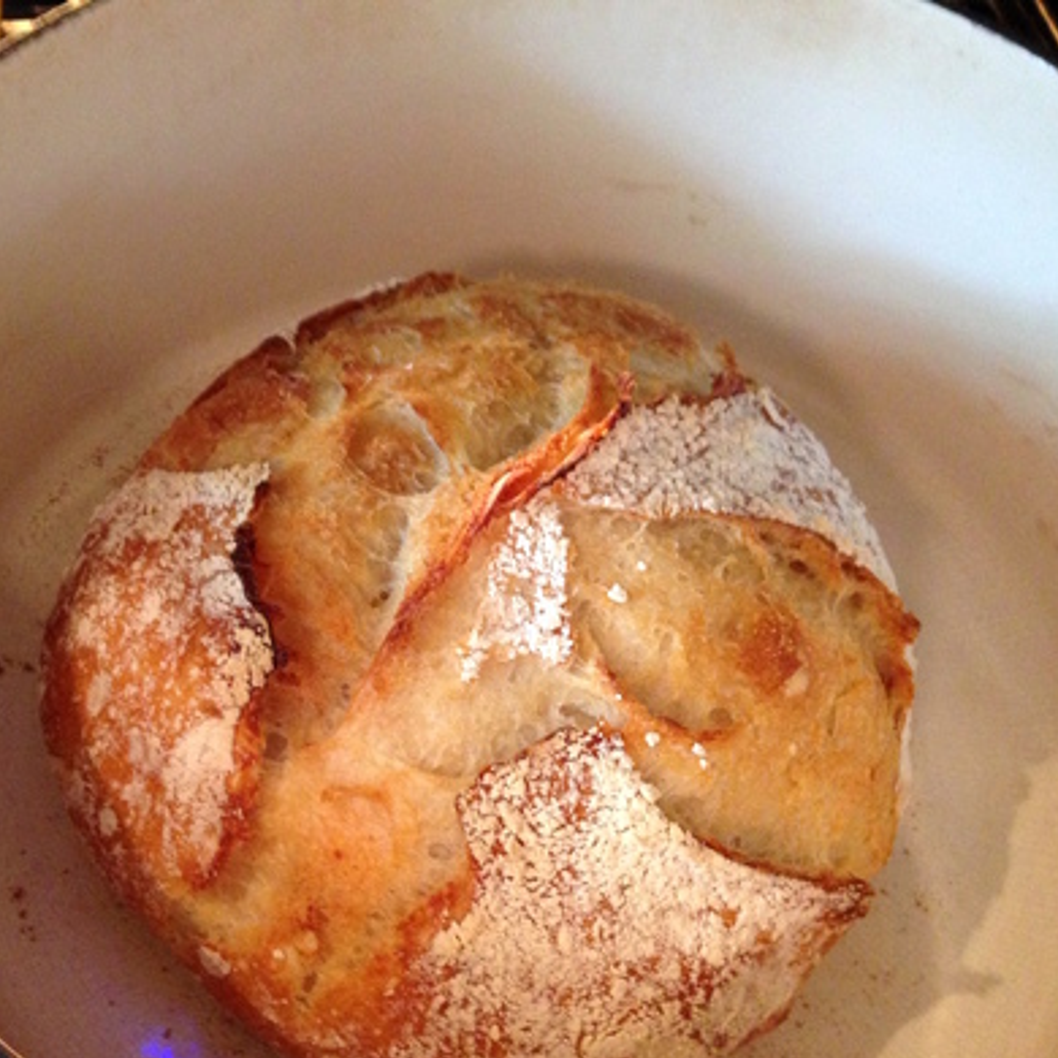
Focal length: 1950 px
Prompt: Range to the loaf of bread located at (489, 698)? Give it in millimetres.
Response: ~426 mm.

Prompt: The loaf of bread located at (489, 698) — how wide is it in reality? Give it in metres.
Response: ~0.185 m.

